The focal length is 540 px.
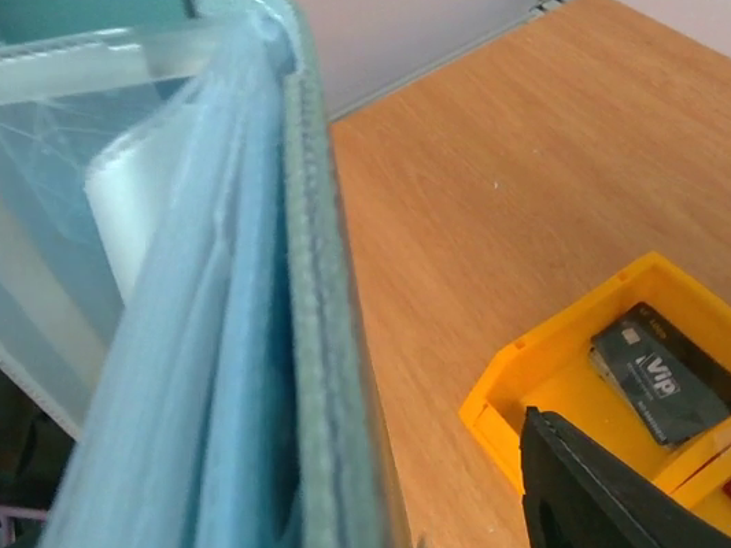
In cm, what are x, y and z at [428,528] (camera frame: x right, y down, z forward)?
(4.4, 17.8, 38.4)

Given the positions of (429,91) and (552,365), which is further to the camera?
(429,91)

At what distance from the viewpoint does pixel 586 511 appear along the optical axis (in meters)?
0.070

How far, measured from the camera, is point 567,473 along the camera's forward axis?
7.5 cm

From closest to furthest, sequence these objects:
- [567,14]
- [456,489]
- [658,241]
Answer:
[456,489] < [658,241] < [567,14]

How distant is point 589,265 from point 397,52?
0.395 meters

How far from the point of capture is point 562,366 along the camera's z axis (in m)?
0.414

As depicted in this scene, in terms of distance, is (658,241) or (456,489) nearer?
(456,489)

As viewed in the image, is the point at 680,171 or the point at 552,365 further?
the point at 680,171

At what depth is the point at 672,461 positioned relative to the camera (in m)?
0.306

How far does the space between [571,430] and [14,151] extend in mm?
95

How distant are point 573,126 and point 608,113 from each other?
4.0 cm

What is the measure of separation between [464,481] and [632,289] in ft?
0.603

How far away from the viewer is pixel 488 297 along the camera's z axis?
0.472 meters

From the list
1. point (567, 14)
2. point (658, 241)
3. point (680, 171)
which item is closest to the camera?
point (658, 241)

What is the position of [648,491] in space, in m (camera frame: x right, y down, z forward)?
(0.033, 0.026, 0.064)

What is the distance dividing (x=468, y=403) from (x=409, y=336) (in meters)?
0.097

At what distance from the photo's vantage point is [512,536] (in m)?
0.370

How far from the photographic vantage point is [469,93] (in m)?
0.622

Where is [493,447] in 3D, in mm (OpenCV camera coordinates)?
(87, 119, 373)

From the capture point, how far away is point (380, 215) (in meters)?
0.547

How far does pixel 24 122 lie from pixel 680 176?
0.552m

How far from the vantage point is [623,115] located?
55.6cm
